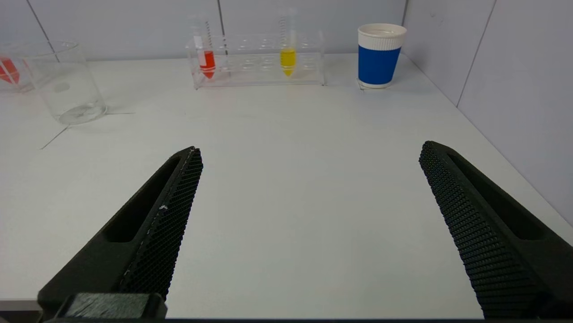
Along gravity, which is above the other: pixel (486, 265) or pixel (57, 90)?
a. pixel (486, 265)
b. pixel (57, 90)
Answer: a
